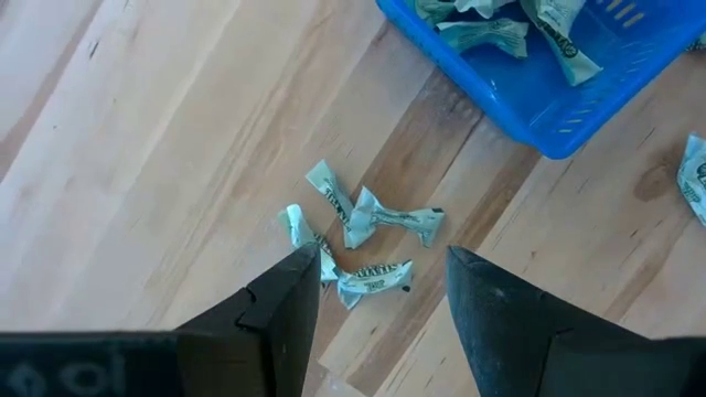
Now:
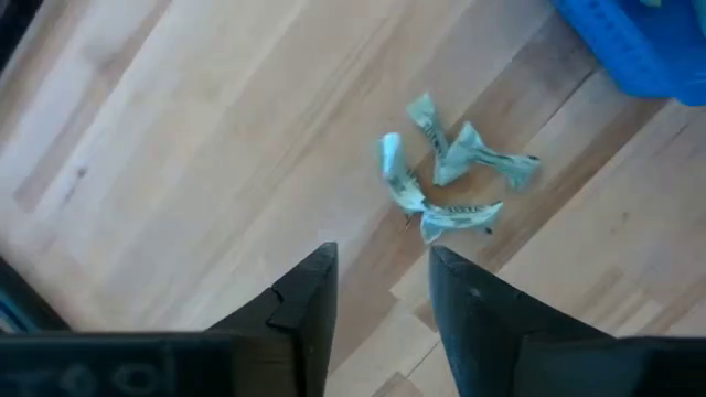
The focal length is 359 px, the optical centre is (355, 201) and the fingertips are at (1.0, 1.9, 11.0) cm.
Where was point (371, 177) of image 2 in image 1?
[281, 250]
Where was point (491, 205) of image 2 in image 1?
[402, 264]
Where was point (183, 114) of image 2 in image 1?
[80, 204]
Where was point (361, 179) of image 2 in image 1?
[271, 253]
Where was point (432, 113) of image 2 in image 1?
[333, 178]
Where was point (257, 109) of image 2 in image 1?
[157, 192]
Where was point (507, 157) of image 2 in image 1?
[410, 215]
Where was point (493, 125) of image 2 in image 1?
[394, 182]
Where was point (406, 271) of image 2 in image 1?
[332, 339]
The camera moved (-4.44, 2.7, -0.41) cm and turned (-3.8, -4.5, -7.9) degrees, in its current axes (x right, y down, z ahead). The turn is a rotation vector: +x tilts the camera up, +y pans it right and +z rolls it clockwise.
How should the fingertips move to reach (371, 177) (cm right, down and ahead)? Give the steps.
In image 1: (281, 250)
Lens distortion: small
Without the rotation = (281, 250) rotated by (3.8, 4.5, 7.9) degrees = (306, 217)
Parallax in x = 306 - 371 = -65 px
Pixels from centre = 306 - 355 = -49 px
Depth = (focal length × move right - pixels from centre × move ahead) / parallax = (359 × (-4.44) - (-49) × (-0.41)) / (-65) = (-1593.96 - 20.09) / (-65) = -1614.05 / (-65) = 24.8 cm
Right of the camera = (x - centre x) × depth / focal length = (371 - 355) × 24.8 / 359 = 1.1 cm
Down from the camera = (y - centre y) × depth / focal length = (177 - 201) × 24.8 / 359 = -1.7 cm
From the fingertips = (right, down, depth) - fingertips = (1.1, -1.7, 24.8) - (1.0, 1.9, 11.0) = (0.1, -3.6, 13.8) cm
Would closing now pinch that exact spot? no
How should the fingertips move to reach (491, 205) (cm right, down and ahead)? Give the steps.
In image 1: (402, 264)
Lens distortion: small
Without the rotation = (402, 264) rotated by (3.8, 4.5, 7.9) degrees = (423, 248)
Parallax in x = 423 - 491 = -68 px
Pixels from centre = 423 - 355 = 68 px
Depth = (focal length × move right - pixels from centre × move ahead) / parallax = (359 × (-4.44) - 68 × (-0.41)) / (-68) = (-1593.96 - (-27.88)) / (-68) = -1566.08 / (-68) = 23.0 cm
Right of the camera = (x - centre x) × depth / focal length = (491 - 355) × 23.0 / 359 = 8.7 cm
Down from the camera = (y - centre y) × depth / focal length = (205 - 201) × 23.0 / 359 = 0.3 cm
From the fingertips = (right, down, depth) - fingertips = (8.7, 0.3, 23.0) - (1.0, 1.9, 11.0) = (7.7, -1.6, 12.0) cm
Would closing now pinch that exact spot? no
